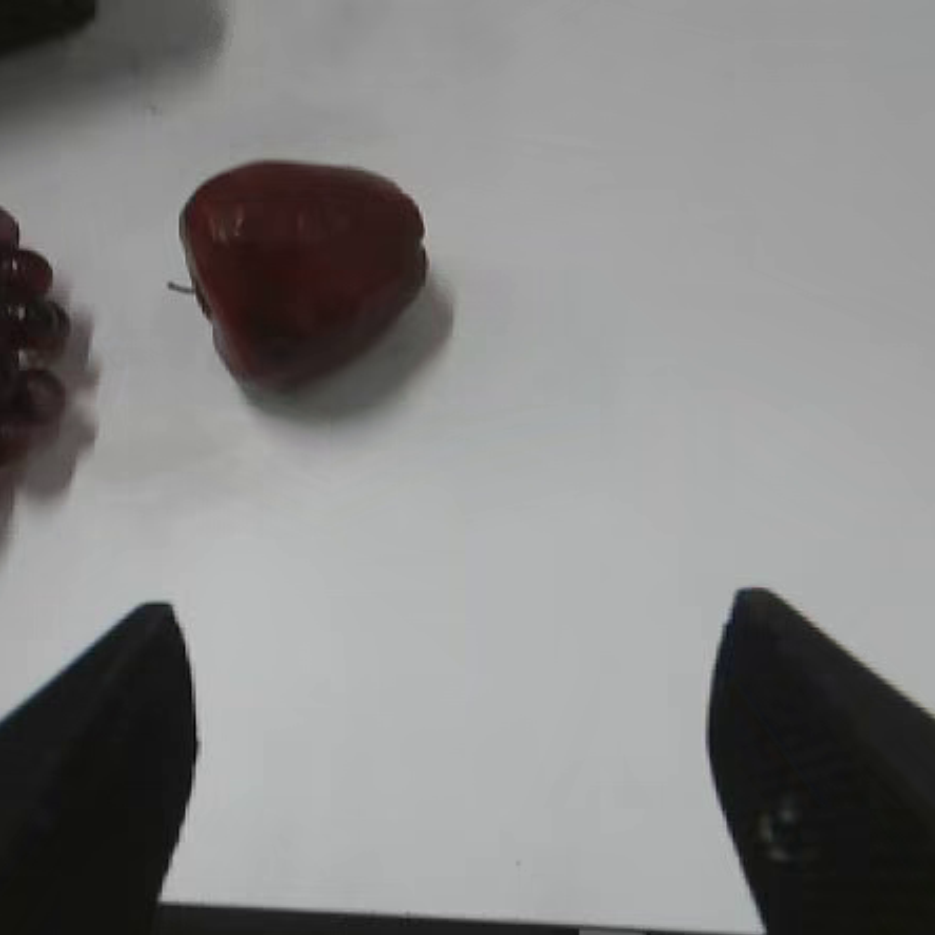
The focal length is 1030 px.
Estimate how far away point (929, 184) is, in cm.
41.5
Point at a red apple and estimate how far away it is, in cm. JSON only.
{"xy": [302, 262], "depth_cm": 32.1}
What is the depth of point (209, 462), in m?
0.36
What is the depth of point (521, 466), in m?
0.36
